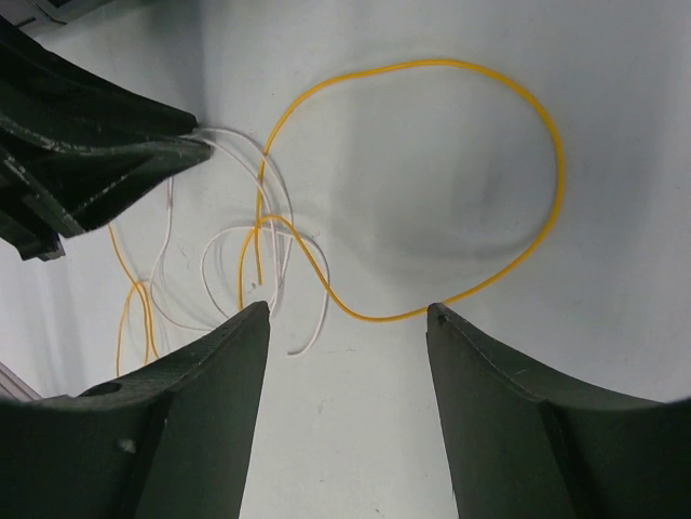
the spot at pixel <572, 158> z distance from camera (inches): 5.6
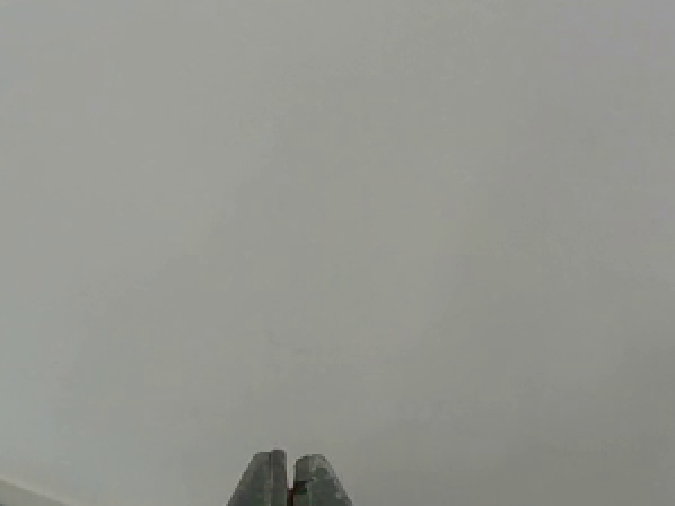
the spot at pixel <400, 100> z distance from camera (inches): 13.9
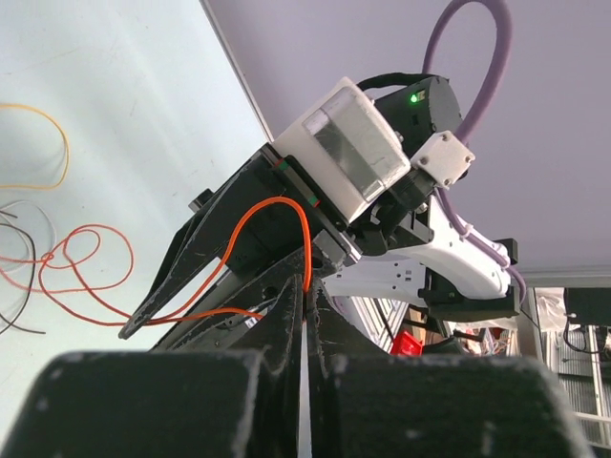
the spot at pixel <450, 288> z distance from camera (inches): 19.2
